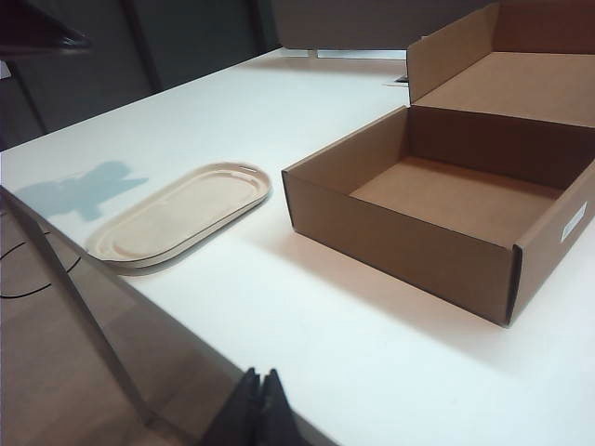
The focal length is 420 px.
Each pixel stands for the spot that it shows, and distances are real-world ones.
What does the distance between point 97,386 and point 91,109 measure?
55.73 inches

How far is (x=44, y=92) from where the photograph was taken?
1978mm

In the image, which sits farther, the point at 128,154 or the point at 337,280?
the point at 128,154

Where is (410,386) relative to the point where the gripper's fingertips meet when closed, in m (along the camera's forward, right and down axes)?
(0.149, 0.071, 0.058)

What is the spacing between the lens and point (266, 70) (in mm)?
950

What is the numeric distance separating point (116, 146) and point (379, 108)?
421mm

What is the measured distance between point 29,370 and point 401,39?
4.616 ft

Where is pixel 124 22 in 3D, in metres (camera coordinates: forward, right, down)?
(1.956, -0.823, -0.916)

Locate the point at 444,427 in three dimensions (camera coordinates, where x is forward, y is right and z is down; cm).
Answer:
(22.2, 7.4, 10.8)

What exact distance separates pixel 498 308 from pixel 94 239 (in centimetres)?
37.6

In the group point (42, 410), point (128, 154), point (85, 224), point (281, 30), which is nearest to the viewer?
point (85, 224)

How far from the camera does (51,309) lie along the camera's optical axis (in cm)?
154.3

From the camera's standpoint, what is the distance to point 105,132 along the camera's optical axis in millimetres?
758

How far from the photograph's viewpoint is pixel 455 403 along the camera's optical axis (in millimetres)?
232

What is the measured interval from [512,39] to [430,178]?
0.801 ft

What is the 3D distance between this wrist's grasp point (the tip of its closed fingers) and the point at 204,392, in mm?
1146

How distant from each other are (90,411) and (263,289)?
1.075 metres

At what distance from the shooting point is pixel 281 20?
38.76 inches

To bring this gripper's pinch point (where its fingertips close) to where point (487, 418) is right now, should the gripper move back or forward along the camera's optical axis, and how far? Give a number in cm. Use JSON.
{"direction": "forward", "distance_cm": 12.7}

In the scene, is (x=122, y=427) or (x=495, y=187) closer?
(x=495, y=187)

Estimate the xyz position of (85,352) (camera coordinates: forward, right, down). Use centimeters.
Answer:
(133.1, -67.9, 41.0)

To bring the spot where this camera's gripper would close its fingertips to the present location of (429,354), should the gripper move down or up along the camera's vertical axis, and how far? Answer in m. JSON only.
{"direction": "down", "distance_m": 0.045}

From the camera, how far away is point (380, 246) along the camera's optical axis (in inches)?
12.25

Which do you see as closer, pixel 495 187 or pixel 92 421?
pixel 495 187

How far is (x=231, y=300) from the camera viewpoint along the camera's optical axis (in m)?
0.331

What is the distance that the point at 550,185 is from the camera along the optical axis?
1.257 ft

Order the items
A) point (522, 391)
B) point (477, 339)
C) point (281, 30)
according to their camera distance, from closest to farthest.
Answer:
point (522, 391) < point (477, 339) < point (281, 30)
